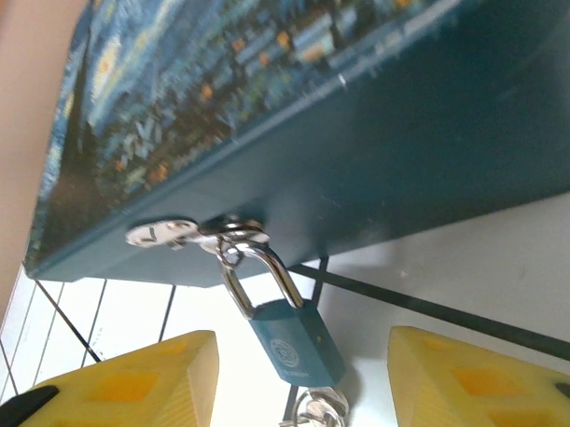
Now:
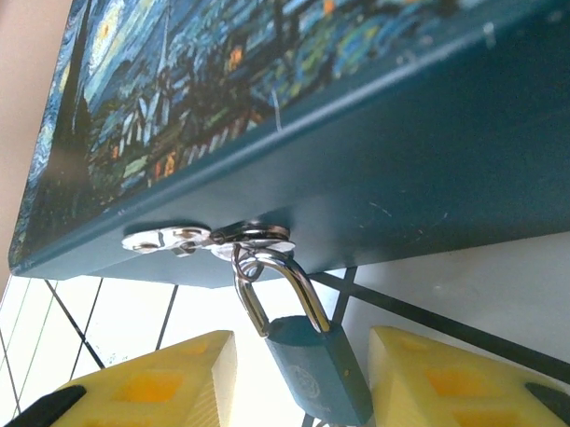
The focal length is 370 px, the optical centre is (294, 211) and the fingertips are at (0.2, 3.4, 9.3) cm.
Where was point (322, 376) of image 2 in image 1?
[299, 344]
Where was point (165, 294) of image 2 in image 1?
[164, 295]
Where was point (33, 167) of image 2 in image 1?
[42, 184]
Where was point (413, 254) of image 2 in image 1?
[374, 241]
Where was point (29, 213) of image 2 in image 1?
[42, 223]
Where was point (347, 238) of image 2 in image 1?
[313, 229]
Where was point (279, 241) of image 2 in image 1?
[255, 232]
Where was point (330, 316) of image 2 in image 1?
[306, 297]
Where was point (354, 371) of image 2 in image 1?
[325, 338]
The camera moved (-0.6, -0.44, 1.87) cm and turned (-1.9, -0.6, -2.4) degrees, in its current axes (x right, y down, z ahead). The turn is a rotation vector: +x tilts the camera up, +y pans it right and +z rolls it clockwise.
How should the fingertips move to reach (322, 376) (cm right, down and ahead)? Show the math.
In image 1: (299, 344)
Lens distortion: small
With the camera's turn undone = (299, 344) rotated by (1.9, 0.6, 2.4) degrees = (298, 330)
Shift in y = 330 - 376 = -46 px
Pixels from centre = 330 - 211 = 119 px
Depth = (focal length × move down - pixels from centre × move ahead) / shift = (370 × (-0.44) - 119 × 1.87) / (-46) = (-162.8 - 222.53) / (-46) = -385.33 / (-46) = 8.4 cm
Right of the camera = (x - centre x) × depth / focal length = (322 - 294) × 8.4 / 370 = 0.6 cm
Down from the camera = (y - centre y) × depth / focal length = (376 - 211) × 8.4 / 370 = 3.7 cm
Offset = (right, down, depth) - fingertips = (0.6, 3.7, 8.4) - (0.2, 3.4, 9.3) = (0.4, 0.3, -0.9) cm
Is that point where the fingertips would close? yes
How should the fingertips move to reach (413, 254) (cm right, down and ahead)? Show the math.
In image 1: (374, 241)
Lens distortion: small
With the camera's turn undone = (374, 241) rotated by (1.9, 0.6, 2.4) degrees = (377, 232)
Shift in x = 377 - 413 = -36 px
Pixels from centre = 377 - 294 = 83 px
Depth = (focal length × move right - pixels from centre × move ahead) / shift = (370 × (-0.6) - 83 × 1.87) / (-36) = (-222 - 155.21) / (-36) = -377.21 / (-36) = 10.5 cm
Right of the camera = (x - centre x) × depth / focal length = (413 - 294) × 10.5 / 370 = 3.4 cm
Down from the camera = (y - centre y) × depth / focal length = (254 - 211) × 10.5 / 370 = 1.2 cm
Offset = (right, down, depth) - fingertips = (3.4, 1.2, 10.5) - (0.2, 3.4, 9.3) = (3.2, -2.2, 1.2) cm
Is that point where the fingertips would close? no
